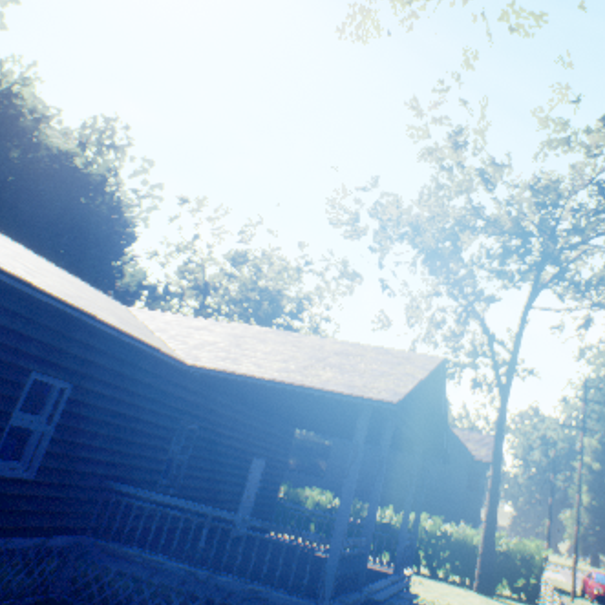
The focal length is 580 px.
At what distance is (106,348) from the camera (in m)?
12.1

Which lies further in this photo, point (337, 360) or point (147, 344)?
point (337, 360)

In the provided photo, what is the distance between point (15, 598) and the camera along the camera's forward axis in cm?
1145

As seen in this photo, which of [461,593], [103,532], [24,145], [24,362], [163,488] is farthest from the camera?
[24,145]

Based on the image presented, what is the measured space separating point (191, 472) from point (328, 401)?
15.9 ft

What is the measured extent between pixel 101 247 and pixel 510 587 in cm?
3492

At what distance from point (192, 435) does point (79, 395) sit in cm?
461

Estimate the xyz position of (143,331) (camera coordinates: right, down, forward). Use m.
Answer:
(-3.23, 0.49, 13.12)

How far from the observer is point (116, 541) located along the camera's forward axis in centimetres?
1238

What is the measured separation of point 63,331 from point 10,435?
4.10 m

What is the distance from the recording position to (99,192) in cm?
4597

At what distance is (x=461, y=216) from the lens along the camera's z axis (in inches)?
1091

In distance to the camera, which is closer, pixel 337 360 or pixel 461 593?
pixel 337 360

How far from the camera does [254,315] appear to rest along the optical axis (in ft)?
216

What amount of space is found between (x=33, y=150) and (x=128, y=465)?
33328 millimetres

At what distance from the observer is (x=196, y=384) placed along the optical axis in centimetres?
1546

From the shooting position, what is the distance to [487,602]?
24996mm

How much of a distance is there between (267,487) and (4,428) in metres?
11.9

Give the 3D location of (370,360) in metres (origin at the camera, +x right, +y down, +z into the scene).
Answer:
(1.77, 1.34, 14.67)

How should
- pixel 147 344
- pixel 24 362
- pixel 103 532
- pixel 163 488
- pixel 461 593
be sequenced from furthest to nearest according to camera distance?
pixel 461 593 → pixel 163 488 → pixel 103 532 → pixel 147 344 → pixel 24 362

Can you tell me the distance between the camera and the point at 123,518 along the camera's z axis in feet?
44.9

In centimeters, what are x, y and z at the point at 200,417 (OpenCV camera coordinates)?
(-244, 276, 1591)

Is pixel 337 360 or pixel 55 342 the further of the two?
pixel 337 360
